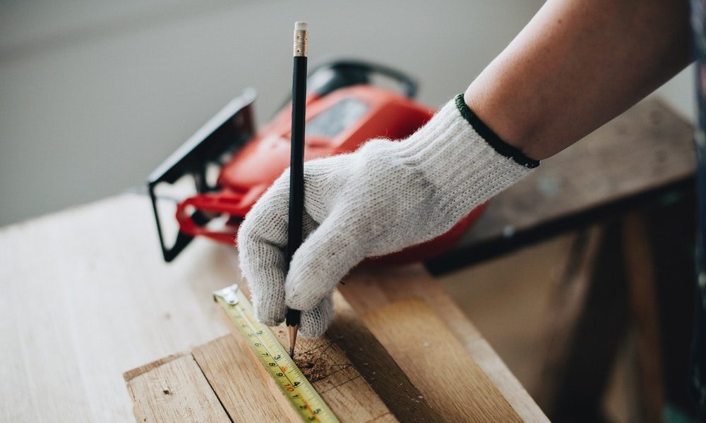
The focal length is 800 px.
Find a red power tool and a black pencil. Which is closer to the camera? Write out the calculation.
Red power tool: at (266, 153), depth ≈ 55.3 cm
Black pencil: at (297, 157), depth ≈ 42.8 cm
Compare the depths: 42.8 < 55.3
Answer: black pencil
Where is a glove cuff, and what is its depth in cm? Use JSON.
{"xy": [462, 161], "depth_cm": 44.1}
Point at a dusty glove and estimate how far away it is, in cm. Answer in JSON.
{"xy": [371, 209], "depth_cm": 43.2}
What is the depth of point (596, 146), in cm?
70.3
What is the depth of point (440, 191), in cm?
45.1
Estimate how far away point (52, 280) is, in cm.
56.8
